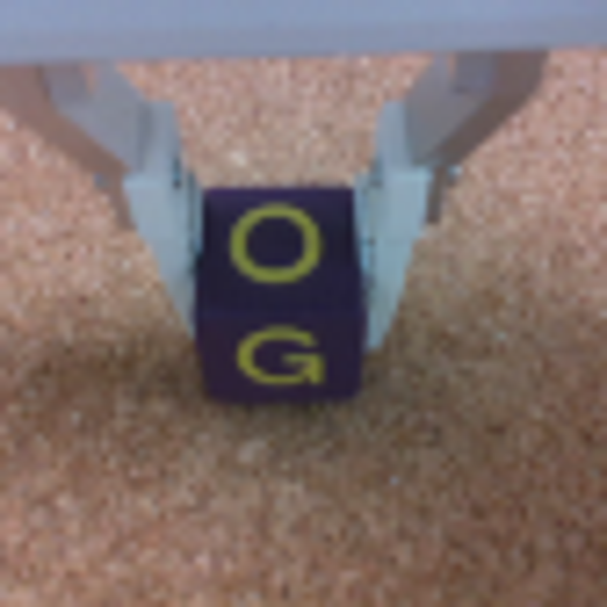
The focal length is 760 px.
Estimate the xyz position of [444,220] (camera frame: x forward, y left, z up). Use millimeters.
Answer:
(217, -38, 24)

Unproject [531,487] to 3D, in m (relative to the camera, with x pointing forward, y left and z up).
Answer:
(0.168, -0.048, -0.040)

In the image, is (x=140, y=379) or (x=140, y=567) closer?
(x=140, y=567)

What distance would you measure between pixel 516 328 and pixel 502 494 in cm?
4.5

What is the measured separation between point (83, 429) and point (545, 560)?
0.351ft

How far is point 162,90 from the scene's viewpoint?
256mm

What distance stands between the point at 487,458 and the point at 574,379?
0.103 feet

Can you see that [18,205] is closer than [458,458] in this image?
No

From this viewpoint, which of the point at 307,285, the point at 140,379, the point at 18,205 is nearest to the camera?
the point at 307,285

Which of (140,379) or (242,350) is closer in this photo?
(242,350)

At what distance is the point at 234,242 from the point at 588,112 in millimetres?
138

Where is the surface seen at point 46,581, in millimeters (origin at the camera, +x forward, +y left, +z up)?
(159, 54, -57)

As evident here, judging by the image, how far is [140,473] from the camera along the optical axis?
0.173m

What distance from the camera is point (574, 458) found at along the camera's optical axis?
6.77 inches

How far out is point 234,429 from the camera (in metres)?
0.179

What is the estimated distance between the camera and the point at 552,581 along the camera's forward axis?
15.6 centimetres

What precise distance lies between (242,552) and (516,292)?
0.097 metres

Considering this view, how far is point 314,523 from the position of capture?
0.165 meters

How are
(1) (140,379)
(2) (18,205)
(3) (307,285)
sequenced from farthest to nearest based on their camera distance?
(2) (18,205) > (1) (140,379) > (3) (307,285)

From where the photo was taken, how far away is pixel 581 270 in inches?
8.04

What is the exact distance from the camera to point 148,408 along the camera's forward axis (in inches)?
7.20

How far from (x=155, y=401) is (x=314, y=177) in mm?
86

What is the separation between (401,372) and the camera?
7.36 inches
